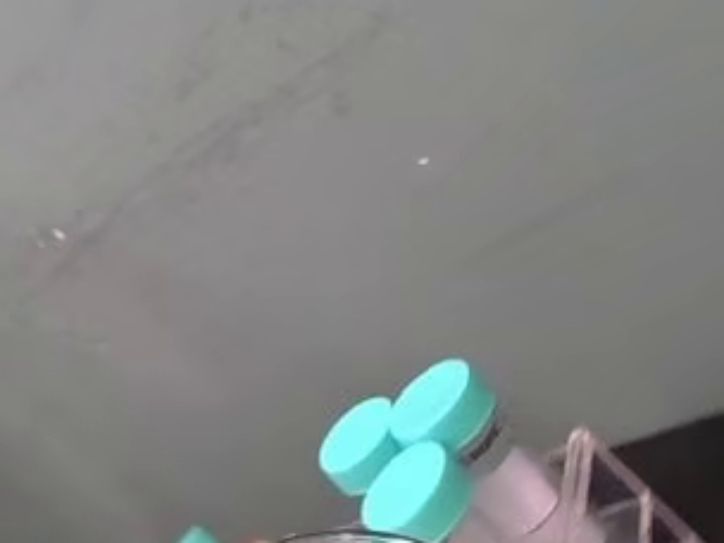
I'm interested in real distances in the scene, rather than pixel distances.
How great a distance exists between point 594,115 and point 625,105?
0.78 inches

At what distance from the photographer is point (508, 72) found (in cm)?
62.2

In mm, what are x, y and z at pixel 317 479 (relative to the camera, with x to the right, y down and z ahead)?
(-46, 214, 955)

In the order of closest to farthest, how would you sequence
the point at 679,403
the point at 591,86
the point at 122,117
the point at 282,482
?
the point at 591,86
the point at 122,117
the point at 679,403
the point at 282,482

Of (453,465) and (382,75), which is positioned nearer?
(453,465)

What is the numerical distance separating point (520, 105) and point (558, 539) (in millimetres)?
389

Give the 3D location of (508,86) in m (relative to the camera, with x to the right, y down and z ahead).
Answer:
(0.094, -0.120, 0.628)

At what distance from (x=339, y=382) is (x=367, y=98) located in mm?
294

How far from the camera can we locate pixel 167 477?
1.023 meters

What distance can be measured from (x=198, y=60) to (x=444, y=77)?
0.175m

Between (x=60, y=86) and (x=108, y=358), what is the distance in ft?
1.006

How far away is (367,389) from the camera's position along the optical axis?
0.847 meters

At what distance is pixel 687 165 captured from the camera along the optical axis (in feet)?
2.085

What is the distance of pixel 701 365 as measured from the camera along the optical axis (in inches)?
29.02

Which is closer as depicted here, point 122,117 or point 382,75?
point 382,75

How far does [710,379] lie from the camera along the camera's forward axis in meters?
0.743

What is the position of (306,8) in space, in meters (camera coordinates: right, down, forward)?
(-0.038, -0.173, 0.625)

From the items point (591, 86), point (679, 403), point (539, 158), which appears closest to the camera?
point (591, 86)

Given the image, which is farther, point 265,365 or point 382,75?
point 265,365

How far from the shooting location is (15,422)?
3.374 ft

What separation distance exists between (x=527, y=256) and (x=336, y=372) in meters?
0.221

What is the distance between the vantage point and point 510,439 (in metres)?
0.308

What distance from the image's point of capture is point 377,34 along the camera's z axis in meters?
0.625
